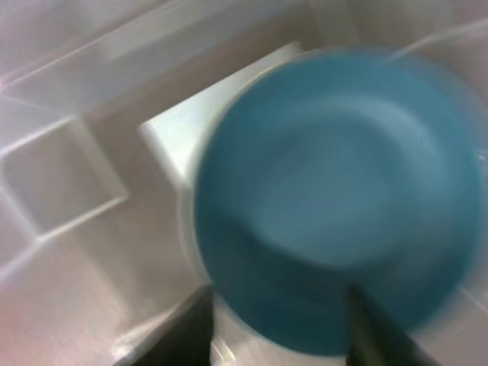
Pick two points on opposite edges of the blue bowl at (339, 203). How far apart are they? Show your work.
True span ≈ 21.0 cm
Edge pixels: (194, 203), (484, 203)
Span in the image = 484 - 194 = 290 px
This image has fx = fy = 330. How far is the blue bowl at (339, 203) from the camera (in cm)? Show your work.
Distance from the camera = focal length * true span / span in the image = 330 * 21.0 / 290 = 23.9 cm
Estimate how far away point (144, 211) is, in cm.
26.2
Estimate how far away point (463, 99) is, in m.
0.28
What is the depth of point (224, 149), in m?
0.23
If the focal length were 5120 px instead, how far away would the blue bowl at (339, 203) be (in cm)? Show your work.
Distance from the camera = focal length * true span / span in the image = 5120 * 21.0 / 290 = 370.8 cm
